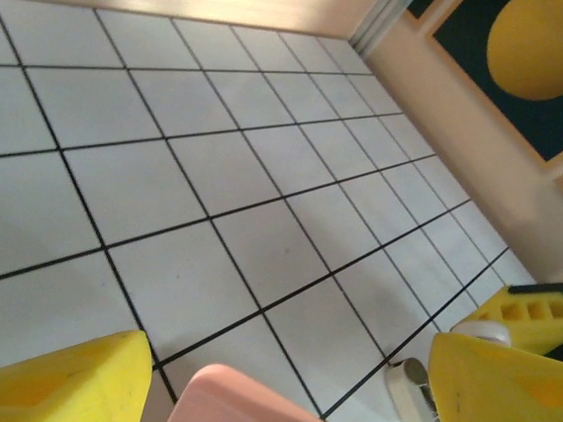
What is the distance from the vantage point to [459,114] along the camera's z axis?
2.379 feet

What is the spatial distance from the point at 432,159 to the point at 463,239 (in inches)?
6.53

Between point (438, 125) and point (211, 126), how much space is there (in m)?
0.499

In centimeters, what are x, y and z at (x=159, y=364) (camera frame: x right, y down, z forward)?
(-8.8, 11.1, 28.1)

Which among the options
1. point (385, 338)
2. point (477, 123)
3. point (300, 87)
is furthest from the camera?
point (477, 123)

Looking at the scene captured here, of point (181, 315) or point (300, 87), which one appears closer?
point (181, 315)

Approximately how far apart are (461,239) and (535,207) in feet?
0.640

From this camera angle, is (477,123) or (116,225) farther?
(477,123)

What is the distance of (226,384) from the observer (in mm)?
275

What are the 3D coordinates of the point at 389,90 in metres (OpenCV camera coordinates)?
(0.225, -0.251, 0.810)

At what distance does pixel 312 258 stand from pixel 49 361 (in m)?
0.347

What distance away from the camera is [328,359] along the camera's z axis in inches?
13.96

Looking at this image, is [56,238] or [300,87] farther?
[300,87]

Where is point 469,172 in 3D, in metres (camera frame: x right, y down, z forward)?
(0.355, -0.073, 0.733)

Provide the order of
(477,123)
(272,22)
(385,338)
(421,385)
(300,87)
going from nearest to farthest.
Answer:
(421,385) → (385,338) → (300,87) → (272,22) → (477,123)

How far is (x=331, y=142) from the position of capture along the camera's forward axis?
1.813 ft

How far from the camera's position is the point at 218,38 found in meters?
0.553

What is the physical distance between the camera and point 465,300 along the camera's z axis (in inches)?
19.97

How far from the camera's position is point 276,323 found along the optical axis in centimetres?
34.8

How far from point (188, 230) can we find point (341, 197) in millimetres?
216

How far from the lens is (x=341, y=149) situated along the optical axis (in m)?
0.556

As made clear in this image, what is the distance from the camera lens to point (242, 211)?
1.313 feet

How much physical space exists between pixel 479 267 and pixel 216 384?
1.474 feet
